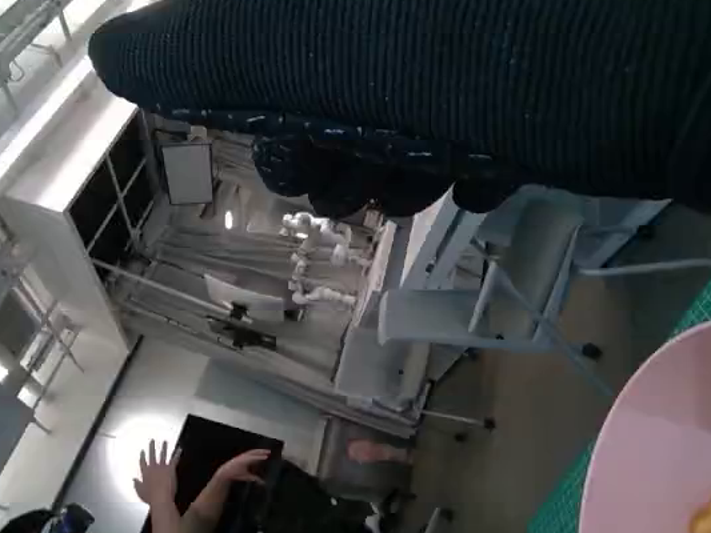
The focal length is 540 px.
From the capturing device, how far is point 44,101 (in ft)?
9.259

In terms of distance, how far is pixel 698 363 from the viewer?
271 mm

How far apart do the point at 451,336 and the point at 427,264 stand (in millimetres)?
290

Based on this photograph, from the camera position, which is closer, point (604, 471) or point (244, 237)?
point (604, 471)

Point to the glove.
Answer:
[447,68]

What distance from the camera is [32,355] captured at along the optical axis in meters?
3.658

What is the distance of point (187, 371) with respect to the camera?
4.208 m

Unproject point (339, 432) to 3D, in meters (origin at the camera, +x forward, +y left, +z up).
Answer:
(4.138, 0.127, -1.282)

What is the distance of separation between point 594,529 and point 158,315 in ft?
13.738

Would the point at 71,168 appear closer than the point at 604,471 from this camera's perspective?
No

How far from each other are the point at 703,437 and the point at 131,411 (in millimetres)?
4290

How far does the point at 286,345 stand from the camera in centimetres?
416.9

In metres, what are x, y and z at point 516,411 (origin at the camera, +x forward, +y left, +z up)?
(2.419, -0.720, -0.647)

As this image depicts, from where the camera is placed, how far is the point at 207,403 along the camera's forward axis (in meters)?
4.126

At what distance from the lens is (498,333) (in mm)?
1460

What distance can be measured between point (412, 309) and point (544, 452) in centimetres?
87.1

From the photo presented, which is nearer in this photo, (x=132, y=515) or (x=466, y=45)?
(x=466, y=45)

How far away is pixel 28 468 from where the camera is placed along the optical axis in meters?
3.666
